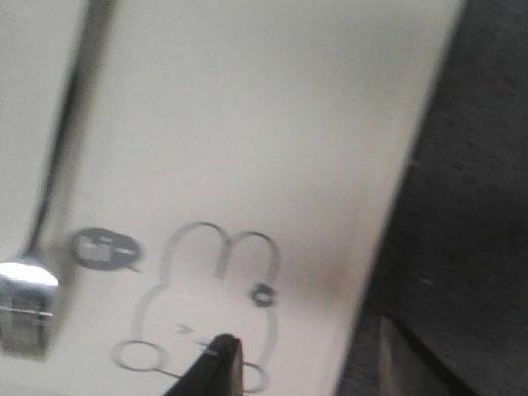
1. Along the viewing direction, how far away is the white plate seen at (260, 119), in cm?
Somewhere near 21.3 cm.
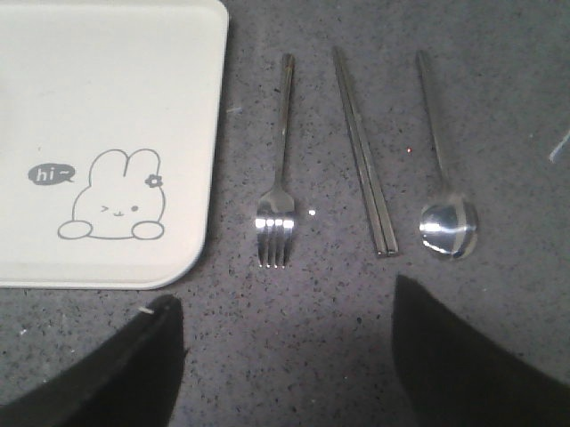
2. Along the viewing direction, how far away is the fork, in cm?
Somewhere near 29.3 cm.
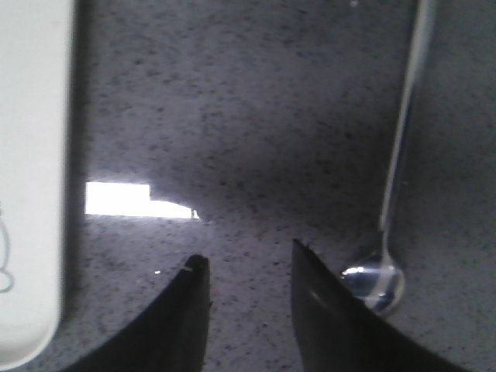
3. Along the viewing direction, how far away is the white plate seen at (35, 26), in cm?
Somewhere near 17.9 cm.
